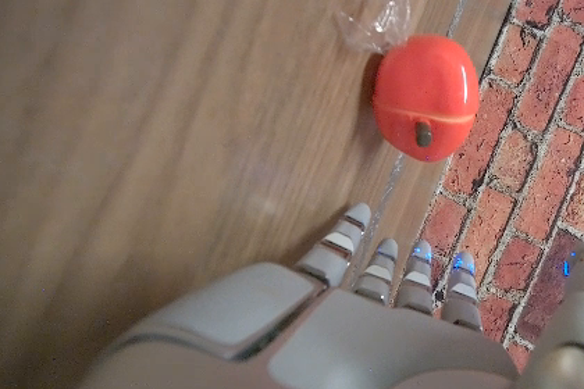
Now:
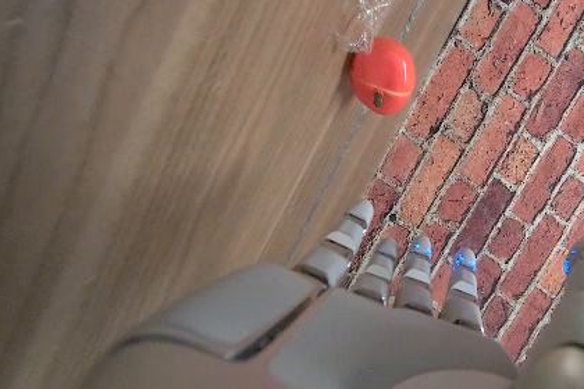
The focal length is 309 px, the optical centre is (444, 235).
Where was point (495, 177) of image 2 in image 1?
[561, 227]
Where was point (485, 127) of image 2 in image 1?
[539, 169]
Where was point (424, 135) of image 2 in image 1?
[467, 191]
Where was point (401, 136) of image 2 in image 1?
[438, 197]
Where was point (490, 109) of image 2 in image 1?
[541, 148]
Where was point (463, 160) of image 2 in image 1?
[518, 213]
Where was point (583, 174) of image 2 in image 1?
out of view
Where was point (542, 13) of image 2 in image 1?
out of view
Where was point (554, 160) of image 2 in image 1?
out of view
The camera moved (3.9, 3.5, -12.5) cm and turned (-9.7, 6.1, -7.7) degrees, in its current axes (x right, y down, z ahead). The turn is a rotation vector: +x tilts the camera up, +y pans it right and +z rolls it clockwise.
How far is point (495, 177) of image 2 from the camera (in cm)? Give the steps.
In image 1: (561, 227)
Lens distortion: small
Corrected for the turn = (561, 227) rotated by (9.7, -6.1, 7.7) degrees = (530, 189)
Disparity in x = 530 - 495 = 35 px
Pixels from centre = 530 - 444 = 86 px
Depth = (focal length * move right - pixels from centre * move ahead) / disparity = (309 * 3.9 - 86 * (-12.5)) / 35 = (1205.1 - (-1075)) / 35 = 2280.1 / 35 = 65.1 cm
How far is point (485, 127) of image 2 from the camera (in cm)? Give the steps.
In image 1: (539, 169)
Lens distortion: small, but non-square pixels can throw off triangulation
Estimated depth ≈ 63.8 cm
